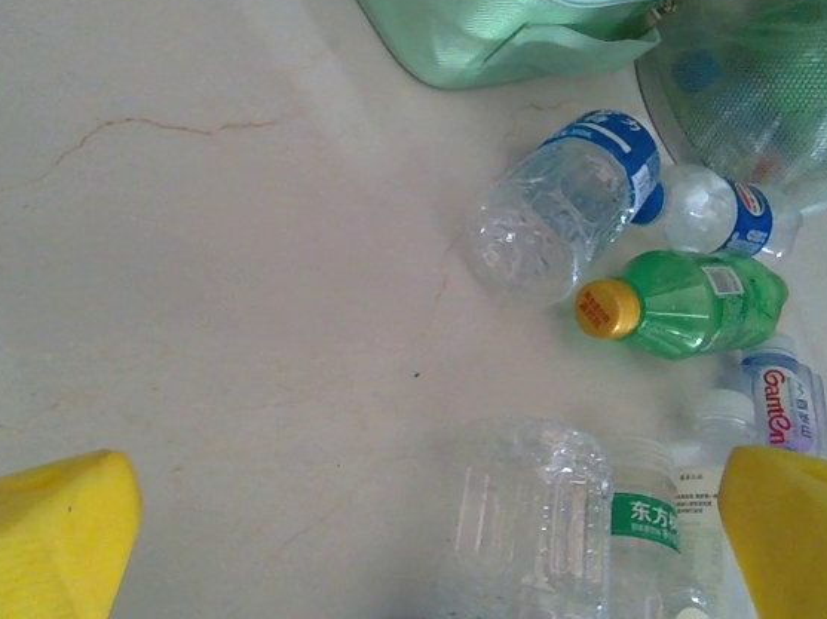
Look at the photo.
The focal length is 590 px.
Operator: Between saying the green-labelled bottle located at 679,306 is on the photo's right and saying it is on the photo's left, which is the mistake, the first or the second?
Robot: the second
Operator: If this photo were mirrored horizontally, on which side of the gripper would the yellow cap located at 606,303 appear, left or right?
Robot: left
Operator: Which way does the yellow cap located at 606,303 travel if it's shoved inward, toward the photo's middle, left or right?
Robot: left
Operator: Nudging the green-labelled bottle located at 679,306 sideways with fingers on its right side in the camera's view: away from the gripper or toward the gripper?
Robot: toward the gripper
